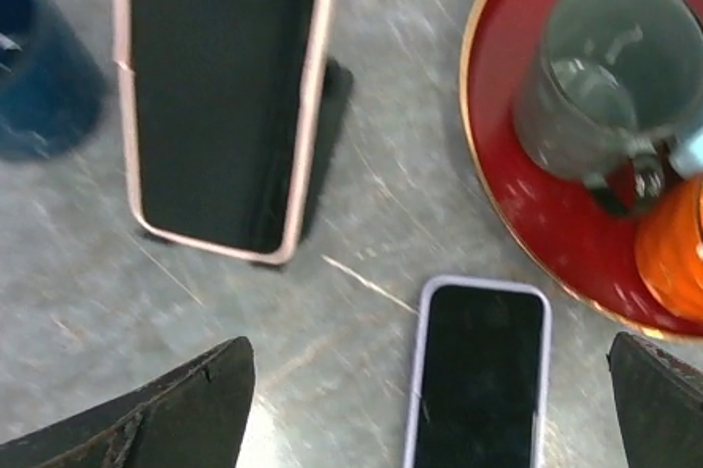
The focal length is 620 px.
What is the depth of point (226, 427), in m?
0.131
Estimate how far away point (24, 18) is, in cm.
33.9
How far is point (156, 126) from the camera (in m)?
0.260
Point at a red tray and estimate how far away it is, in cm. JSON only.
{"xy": [589, 249], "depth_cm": 38.0}
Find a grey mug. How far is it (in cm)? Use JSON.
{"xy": [613, 67], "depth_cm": 37.6}
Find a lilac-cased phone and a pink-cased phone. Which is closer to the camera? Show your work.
Lilac-cased phone: at (475, 413), depth ≈ 34.8 cm
Pink-cased phone: at (219, 75), depth ≈ 24.3 cm
Comparison: 24.3 < 34.8
Answer: pink-cased phone
